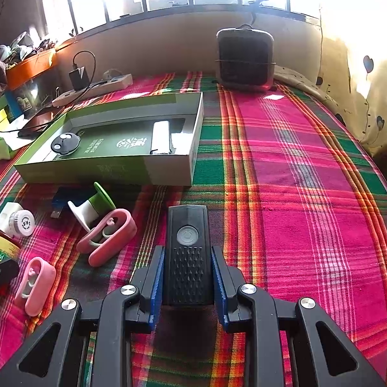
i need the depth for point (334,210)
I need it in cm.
About 14.5 cm.
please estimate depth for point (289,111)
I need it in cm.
About 28.3 cm.
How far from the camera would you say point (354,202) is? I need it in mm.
About 148 mm.
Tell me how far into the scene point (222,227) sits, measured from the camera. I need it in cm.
About 14.5 cm.
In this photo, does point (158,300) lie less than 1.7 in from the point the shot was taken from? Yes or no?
No.
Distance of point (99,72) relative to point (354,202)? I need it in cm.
About 75.8 cm.
